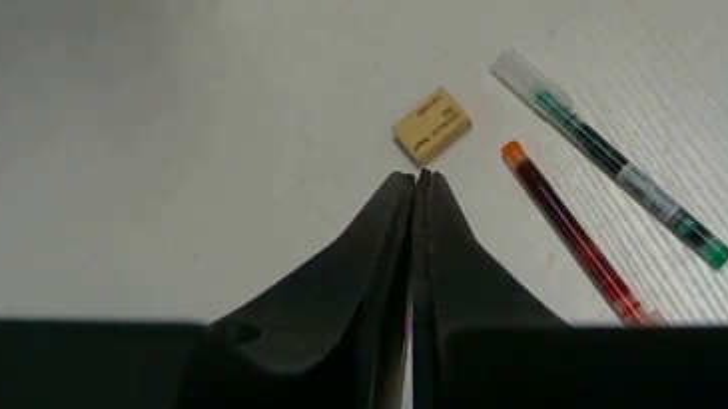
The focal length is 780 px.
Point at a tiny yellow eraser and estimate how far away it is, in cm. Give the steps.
Position in the image: (437, 122)
Edges: (404, 149), (459, 104)
Size in pixels = sqrt((459 - 404)^2 + (149 - 104)^2) = 71 px
True size: about 3.4 cm
Depth = focal length * true size / size in pixels = 780 * 3.4 / 71 = 37.4 cm
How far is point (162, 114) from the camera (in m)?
0.417
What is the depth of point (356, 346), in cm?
7.3
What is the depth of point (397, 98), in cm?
39.4
